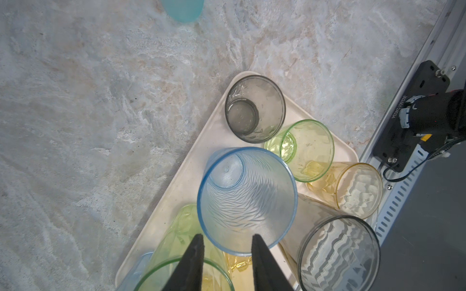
Relative to the jaws, the side-to-side position of the tray at pixel (180, 194) is 0.078m to the left.
Along the gripper's pointing direction, the tray at pixel (180, 194) lies ahead of the fingertips by 0.138m.
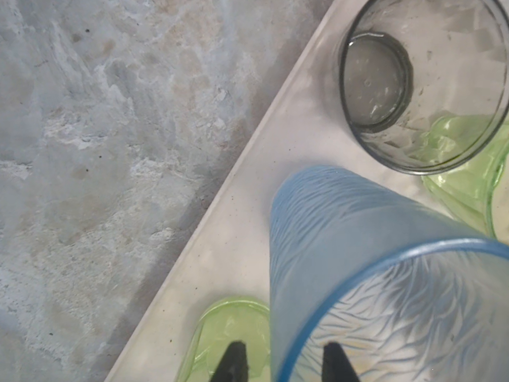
Relative to the jaws, the side-to-side position of the tray at pixel (300, 136) is 0.007m to the right.
Along the gripper's pointing direction, the tray at pixel (300, 136) lies ahead of the fingertips by 0.133m.
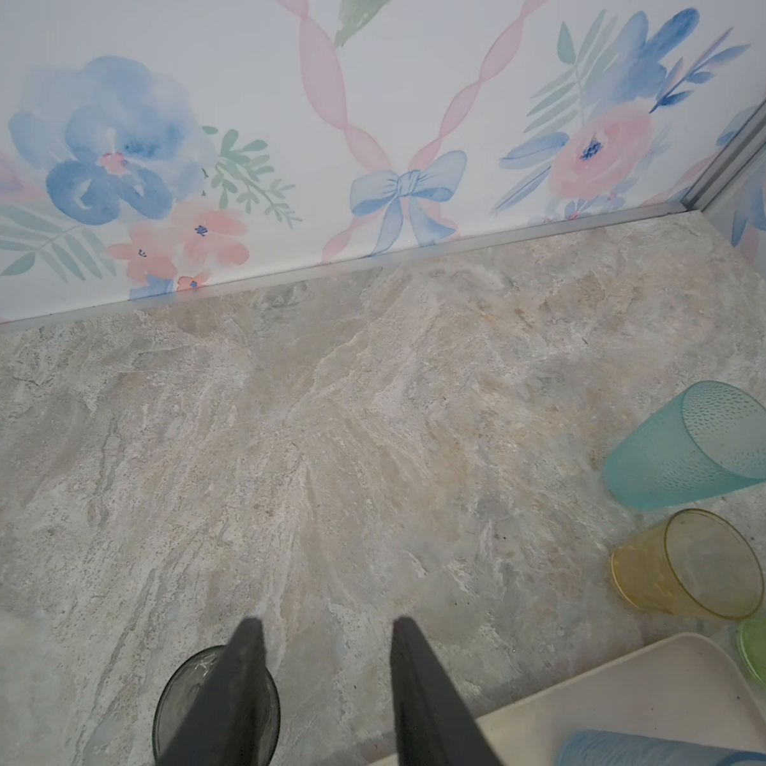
Relative to the jaws, the side-to-side position of the pale blue tumbler at pixel (705, 435) is 0.287m to the right.
Along the gripper's pointing direction, the pale blue tumbler at pixel (705, 435) lies ahead of the fingertips by 0.217m.
